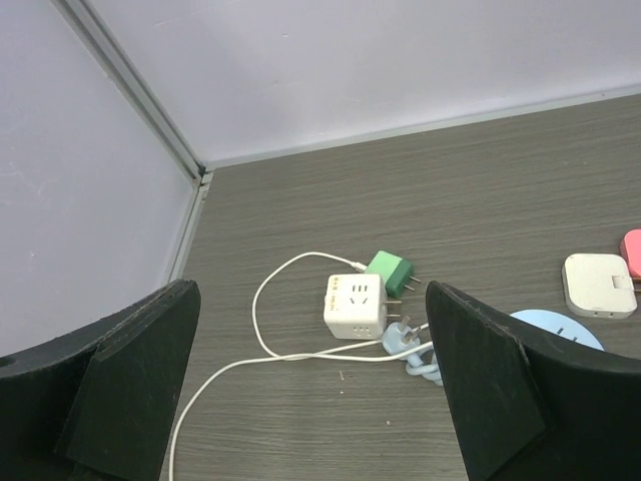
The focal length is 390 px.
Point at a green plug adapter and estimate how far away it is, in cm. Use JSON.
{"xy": [389, 271], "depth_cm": 44.2}
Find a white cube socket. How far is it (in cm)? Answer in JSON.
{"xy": [356, 306], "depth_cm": 39.5}
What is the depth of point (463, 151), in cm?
55.4
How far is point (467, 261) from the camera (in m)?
0.454
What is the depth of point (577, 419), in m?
0.063
